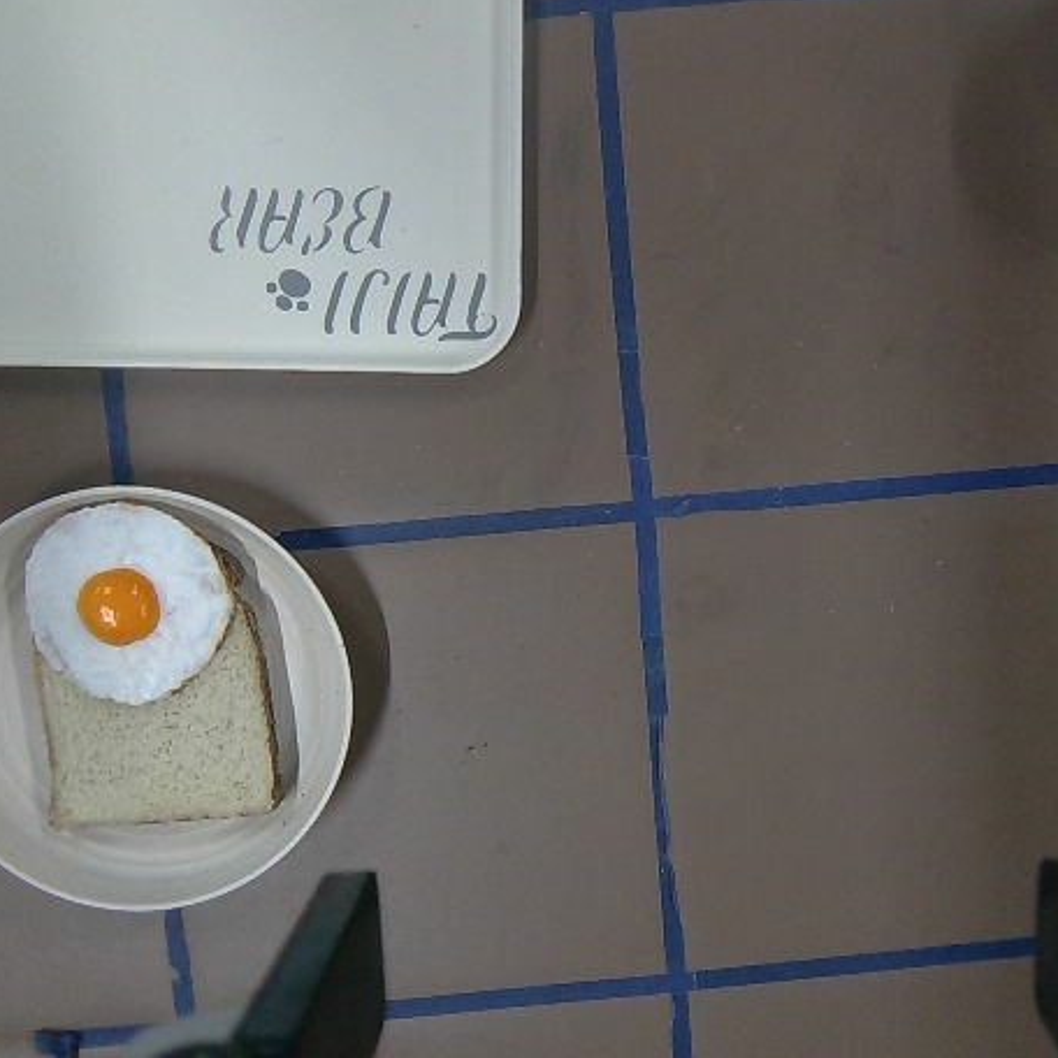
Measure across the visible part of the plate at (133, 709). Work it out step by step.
Real span ~ 19.9 cm
Endpoints: (133, 488), (133, 910)
Span in the image = 910 - 488 = 422 px
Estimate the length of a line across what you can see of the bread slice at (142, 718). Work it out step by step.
Real span ~ 10.5 cm
Endpoints: (46, 729), (270, 704)
Span in the image = sqrt((270 - 46)**2 + (729 - 704)**2) = 225 px
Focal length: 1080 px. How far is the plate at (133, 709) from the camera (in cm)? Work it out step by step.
Distance = focal length * real span / span in the image = 1080 * 19.9 / 422 = 50.9 cm
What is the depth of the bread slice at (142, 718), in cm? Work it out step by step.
Distance = focal length * real span / span in the image = 1080 * 10.5 / 225 = 50.4 cm
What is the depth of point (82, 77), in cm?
49.2
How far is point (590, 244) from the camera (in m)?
0.508
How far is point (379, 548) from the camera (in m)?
0.517
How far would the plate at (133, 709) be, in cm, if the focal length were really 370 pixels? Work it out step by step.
Distance = focal length * real span / span in the image = 370 * 19.9 / 422 = 17.4 cm
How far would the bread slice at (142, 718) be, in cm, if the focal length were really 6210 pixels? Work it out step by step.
Distance = focal length * real span / span in the image = 6210 * 10.5 / 225 = 289.8 cm
